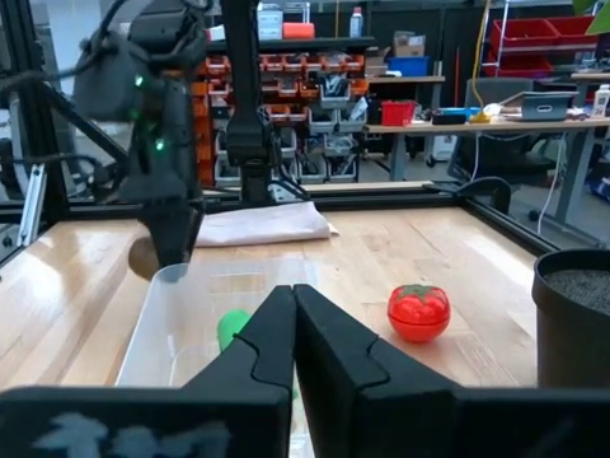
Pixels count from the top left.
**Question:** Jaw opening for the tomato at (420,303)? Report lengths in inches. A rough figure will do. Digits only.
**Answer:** 2

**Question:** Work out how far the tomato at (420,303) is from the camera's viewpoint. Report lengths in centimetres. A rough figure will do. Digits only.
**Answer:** 36

